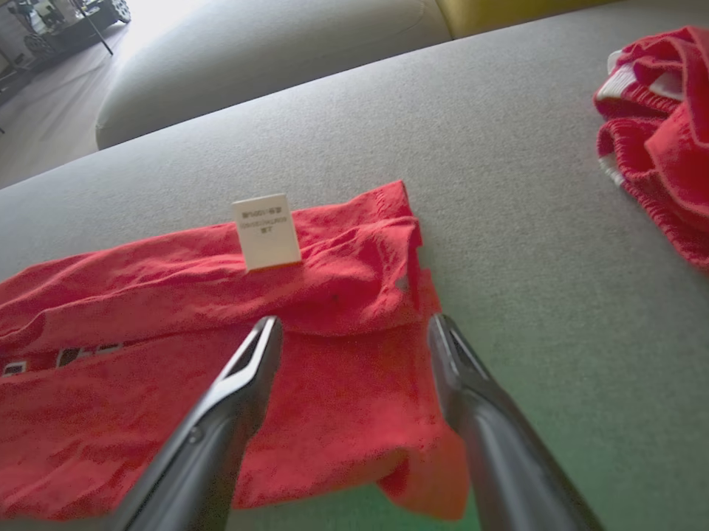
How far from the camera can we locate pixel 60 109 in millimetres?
1768

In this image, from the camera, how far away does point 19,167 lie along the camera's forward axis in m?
1.496

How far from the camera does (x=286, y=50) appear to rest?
0.510m

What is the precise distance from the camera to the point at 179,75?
536 mm

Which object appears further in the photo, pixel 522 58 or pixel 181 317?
pixel 522 58

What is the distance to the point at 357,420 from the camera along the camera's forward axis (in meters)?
0.138

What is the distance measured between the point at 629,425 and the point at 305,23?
574 millimetres

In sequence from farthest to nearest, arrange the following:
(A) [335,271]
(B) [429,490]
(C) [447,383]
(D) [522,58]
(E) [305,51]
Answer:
(E) [305,51] → (D) [522,58] → (A) [335,271] → (B) [429,490] → (C) [447,383]

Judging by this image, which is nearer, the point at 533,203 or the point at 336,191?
the point at 533,203

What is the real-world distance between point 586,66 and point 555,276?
0.178 metres

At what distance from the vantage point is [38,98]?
1.985 m

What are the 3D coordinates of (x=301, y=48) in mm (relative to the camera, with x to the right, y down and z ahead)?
(-71, -291, 508)

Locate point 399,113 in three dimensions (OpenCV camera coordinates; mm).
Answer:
(32, -109, 272)

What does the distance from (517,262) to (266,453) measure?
14.2 cm

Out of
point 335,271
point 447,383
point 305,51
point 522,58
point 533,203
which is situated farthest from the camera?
point 305,51

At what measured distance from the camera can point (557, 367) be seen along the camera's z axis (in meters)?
0.146

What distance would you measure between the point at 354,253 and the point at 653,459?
137 mm

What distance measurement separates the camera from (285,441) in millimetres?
141

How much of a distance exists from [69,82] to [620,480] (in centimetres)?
271.4

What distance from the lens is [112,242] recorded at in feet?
0.885

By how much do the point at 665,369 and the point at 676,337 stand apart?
1.5cm

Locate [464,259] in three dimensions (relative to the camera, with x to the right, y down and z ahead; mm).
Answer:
(55, -3, 184)
